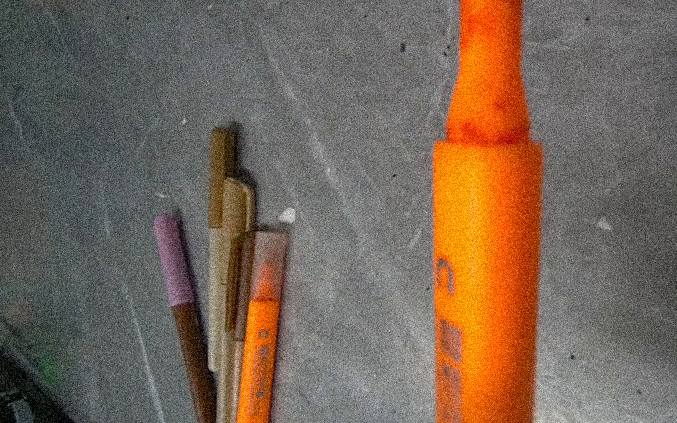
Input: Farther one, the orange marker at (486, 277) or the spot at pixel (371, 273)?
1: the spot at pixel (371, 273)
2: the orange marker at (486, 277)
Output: 1: the spot at pixel (371, 273)
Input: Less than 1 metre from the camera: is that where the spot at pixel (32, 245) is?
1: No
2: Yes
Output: 2: Yes
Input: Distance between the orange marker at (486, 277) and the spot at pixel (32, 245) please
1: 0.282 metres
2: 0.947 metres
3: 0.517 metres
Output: 3: 0.517 metres
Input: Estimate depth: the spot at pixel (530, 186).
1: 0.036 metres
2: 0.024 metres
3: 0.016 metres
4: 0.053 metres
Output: 4: 0.053 metres
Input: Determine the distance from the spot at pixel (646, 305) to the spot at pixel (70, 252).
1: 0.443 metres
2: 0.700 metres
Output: 1: 0.443 metres
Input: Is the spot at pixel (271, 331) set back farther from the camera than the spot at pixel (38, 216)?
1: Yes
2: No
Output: 2: No
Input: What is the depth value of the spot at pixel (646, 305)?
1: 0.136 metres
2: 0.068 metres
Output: 1: 0.136 metres
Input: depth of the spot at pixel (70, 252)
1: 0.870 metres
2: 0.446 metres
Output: 2: 0.446 metres
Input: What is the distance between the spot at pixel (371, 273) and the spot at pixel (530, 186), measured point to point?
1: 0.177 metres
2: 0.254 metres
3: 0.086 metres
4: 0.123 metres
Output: 1: 0.177 metres
